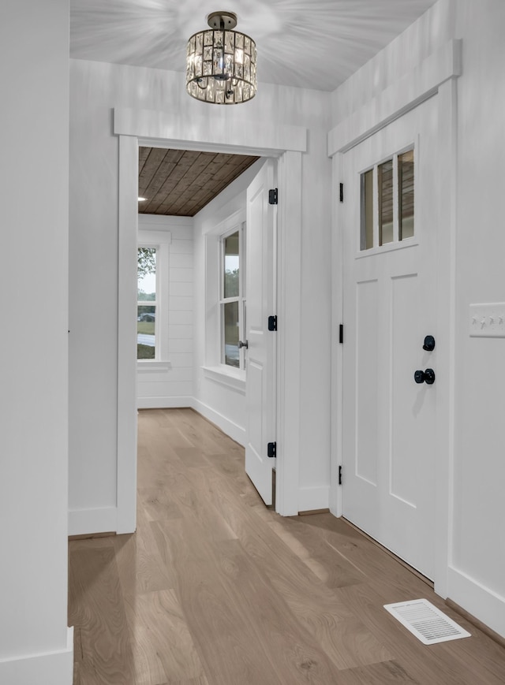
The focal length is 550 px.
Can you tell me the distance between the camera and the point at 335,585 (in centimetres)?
227

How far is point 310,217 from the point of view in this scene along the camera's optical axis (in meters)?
3.08

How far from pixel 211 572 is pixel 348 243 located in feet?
5.82

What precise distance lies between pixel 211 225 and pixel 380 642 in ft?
15.9

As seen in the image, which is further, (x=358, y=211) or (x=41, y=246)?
(x=358, y=211)

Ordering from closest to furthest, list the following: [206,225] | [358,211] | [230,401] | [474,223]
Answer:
1. [474,223]
2. [358,211]
3. [230,401]
4. [206,225]

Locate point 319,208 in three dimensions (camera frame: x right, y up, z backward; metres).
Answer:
(0.38, 0.75, -3.10)

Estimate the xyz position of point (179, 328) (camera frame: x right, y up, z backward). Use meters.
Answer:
(-0.92, 0.18, -6.98)

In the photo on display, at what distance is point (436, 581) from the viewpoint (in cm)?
219

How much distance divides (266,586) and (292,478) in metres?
0.87

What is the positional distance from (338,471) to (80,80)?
2428 mm

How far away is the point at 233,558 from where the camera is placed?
2.53m

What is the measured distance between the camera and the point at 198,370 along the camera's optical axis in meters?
6.64

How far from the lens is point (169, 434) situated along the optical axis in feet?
17.3

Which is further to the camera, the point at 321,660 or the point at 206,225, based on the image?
the point at 206,225

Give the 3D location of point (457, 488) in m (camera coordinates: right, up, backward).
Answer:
(0.77, -0.55, -2.08)

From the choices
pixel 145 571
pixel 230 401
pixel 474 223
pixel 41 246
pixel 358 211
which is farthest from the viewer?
pixel 230 401

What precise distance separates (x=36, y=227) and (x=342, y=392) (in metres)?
1.93

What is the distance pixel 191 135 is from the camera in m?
2.88

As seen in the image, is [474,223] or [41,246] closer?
[41,246]

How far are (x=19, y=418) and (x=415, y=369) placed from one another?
1.58 m

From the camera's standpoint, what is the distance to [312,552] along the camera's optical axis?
102 inches

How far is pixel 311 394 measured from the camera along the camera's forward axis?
3.11 meters
